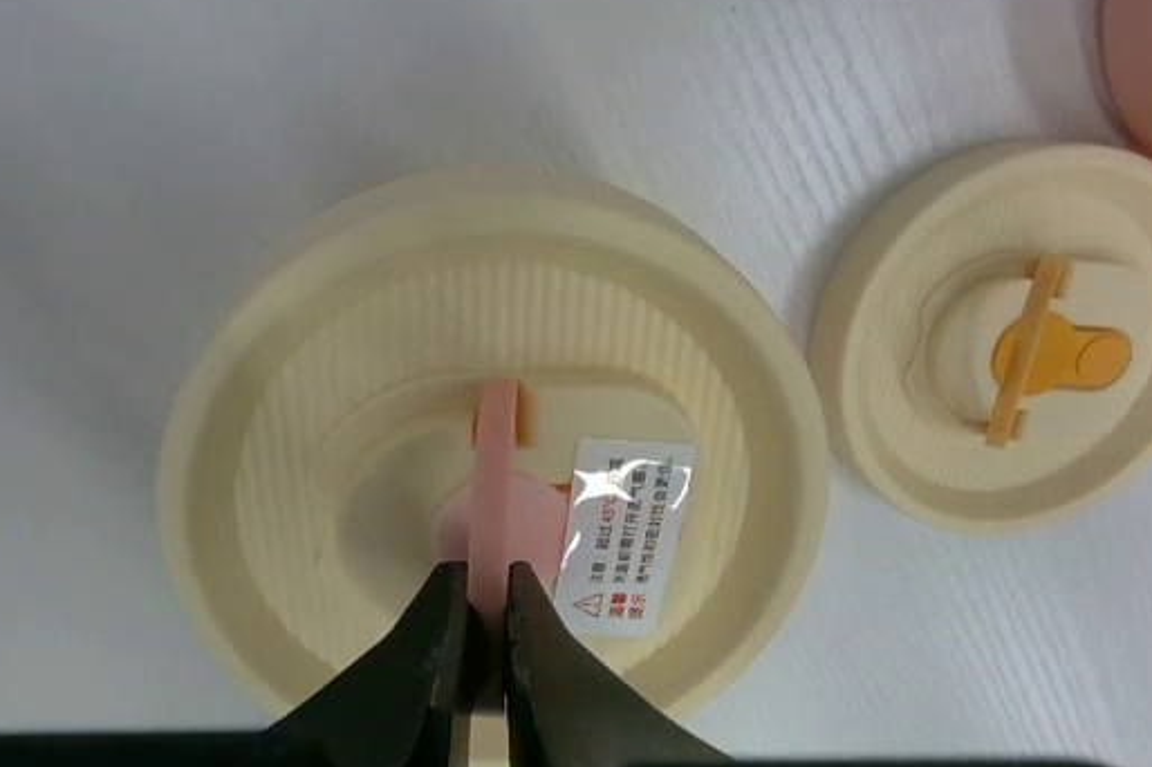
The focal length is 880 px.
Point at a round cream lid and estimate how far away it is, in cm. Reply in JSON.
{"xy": [996, 339], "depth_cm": 24.9}
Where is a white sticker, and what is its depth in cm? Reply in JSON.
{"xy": [628, 485], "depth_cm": 15.0}
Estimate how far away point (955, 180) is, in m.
0.235
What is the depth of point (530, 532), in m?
0.151
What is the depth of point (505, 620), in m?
0.118
